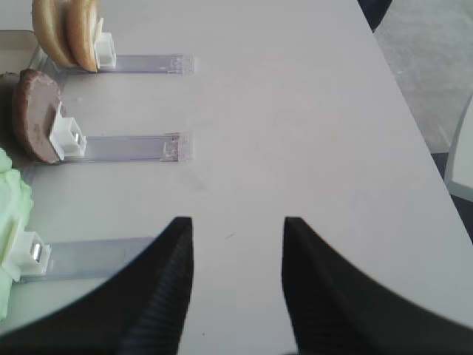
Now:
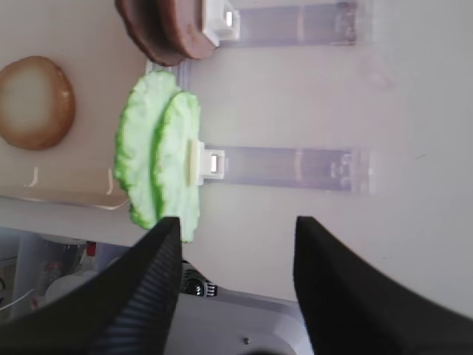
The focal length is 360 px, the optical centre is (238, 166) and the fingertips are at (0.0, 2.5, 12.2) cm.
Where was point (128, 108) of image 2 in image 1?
out of view
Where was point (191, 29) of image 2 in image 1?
[38, 130]
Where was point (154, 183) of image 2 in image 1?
out of view
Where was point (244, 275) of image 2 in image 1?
out of view
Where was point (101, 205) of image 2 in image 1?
out of view
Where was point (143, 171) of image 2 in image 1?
out of view
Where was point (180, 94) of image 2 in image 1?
[14, 171]
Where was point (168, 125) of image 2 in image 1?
out of view
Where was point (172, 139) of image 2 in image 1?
out of view
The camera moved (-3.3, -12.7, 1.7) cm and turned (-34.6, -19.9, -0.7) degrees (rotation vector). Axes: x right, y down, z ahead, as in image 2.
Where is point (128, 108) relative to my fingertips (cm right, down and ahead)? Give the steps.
Same point in image 1: out of view, so can't triangulate
Estimated depth ≈ 21.4 cm
Right of the camera = (x − centre x) × depth ÷ focal length = (128 − 238) × 21.4 ÷ 360 = -6.5 cm
Down from the camera = (y − centre y) × depth ÷ focal length = (108 − 166) × 21.4 ÷ 360 = -3.4 cm
Offset = (right, down, depth) − fingertips = (-6.5, -3.4, 21.4) − (0.0, 2.5, 12.2) = (-6.5, -5.9, 9.2) cm
Between the fingers? no
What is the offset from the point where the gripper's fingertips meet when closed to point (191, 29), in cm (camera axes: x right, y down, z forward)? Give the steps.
Same point in image 1: (38, 130)
Lens distortion: small
With the camera's turn undone = (38, 130) rotated by (34.6, 19.9, 0.7) degrees = (153, -118)
Parallax in y = -118 − 29 = -147 px
Pixels from centre = -118 − 166 = -284 px
Depth = (focal length × move down − pixels from centre × move ahead) ÷ parallax = (360 × (-12.7) − (-284) × 1.7) ÷ (-147) = (-4572 − (-482.8)) ÷ (-147) = -4089.2 ÷ (-147) = 27.8 cm
Right of the camera = (x − centre x) × depth ÷ focal length = (191 − 238) × 27.8 ÷ 360 = -3.6 cm
Down from the camera = (y − centre y) × depth ÷ focal length = (29 − 166) × 27.8 ÷ 360 = -10.6 cm
Offset = (right, down, depth) − fingertips = (-3.6, -10.6, 27.8) − (0.0, 2.5, 12.2) = (-3.6, -13.1, 15.6) cm
Between the fingers? no
